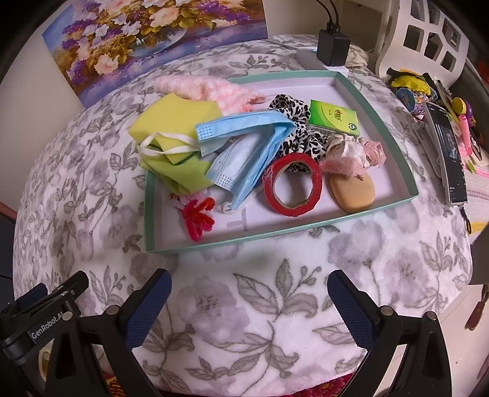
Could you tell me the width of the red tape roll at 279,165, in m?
0.055 m

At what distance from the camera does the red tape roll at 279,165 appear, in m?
0.160 m

